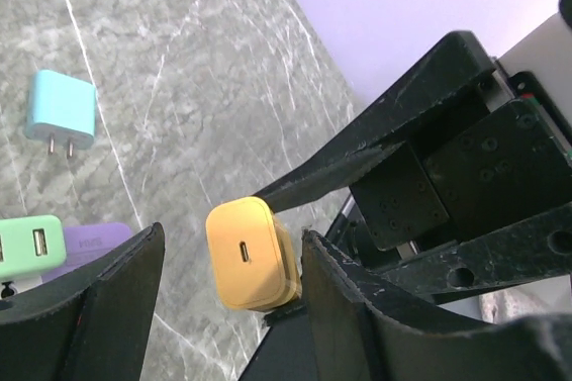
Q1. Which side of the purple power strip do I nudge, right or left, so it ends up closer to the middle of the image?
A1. left

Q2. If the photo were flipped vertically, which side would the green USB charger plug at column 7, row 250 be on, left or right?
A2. left

